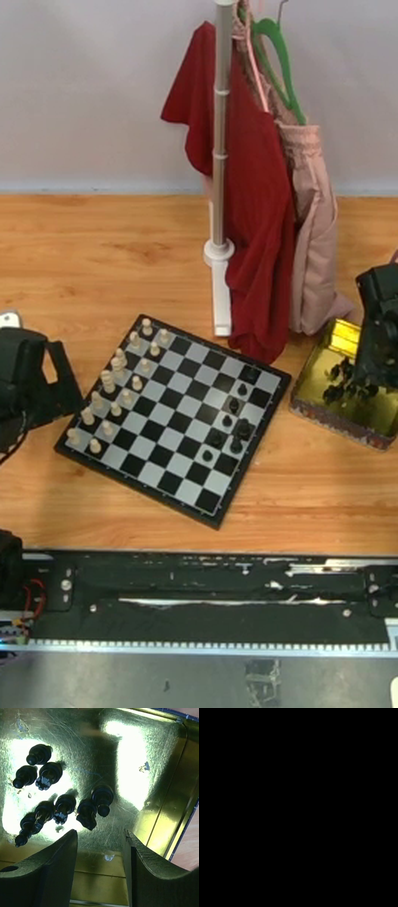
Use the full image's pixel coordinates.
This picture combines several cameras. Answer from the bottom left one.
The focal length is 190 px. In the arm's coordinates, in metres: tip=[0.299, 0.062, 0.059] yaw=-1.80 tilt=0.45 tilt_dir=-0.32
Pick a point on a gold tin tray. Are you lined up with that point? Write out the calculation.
Gold tin tray: pixel (170, 792)
Going straight down, the gripper lands at: (99, 816)
Error right in the image ≈ 0.064 m
Error up in the image ≈ 0.022 m
Image right, in the arm's axes = (cos(yaw), sin(yaw)) = (cos(-1.80), sin(-1.80)) = (-0.227, -0.974)
Image up, in the arm's axes = (-sin(yaw), cos(yaw)) = (0.974, -0.227)
Move = error right · image right + error up · image up = 0.064 · (-0.227, -0.974) + 0.022 · (0.974, -0.227) = (0.007, -0.067) m
Goal = tip + move = (0.299, 0.062) + (0.007, -0.067) = (0.306, -0.005) m
Length of the move = √(0.007² + (-0.067)²) = 0.067 m
Lined up (within 0.02 m)? 0.067 ≥ 0.02, so no
